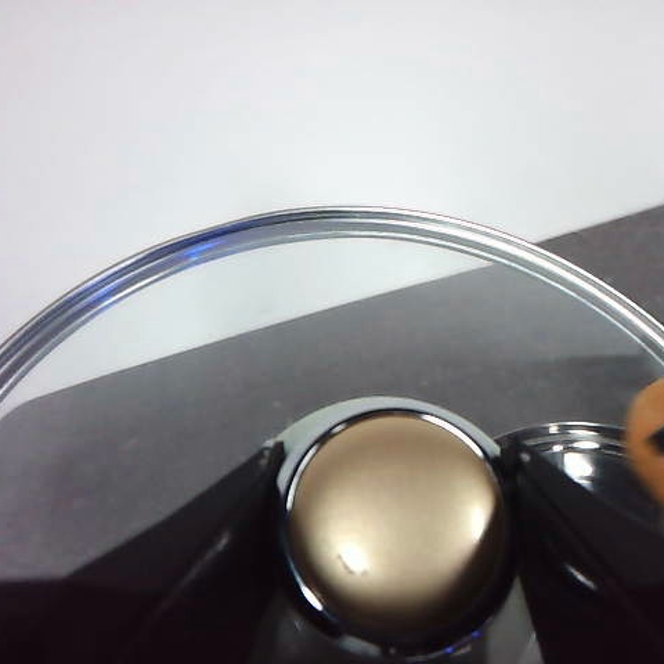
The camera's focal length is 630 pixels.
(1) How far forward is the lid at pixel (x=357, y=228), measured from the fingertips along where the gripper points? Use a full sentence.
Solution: To be level with the lid at pixel (x=357, y=228), the gripper must still advance 8 cm.
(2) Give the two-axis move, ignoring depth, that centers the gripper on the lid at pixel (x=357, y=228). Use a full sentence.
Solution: For a straight-on approach to the lid at pixel (x=357, y=228), shift the end effector 1 cm to the left and 3 cm up.
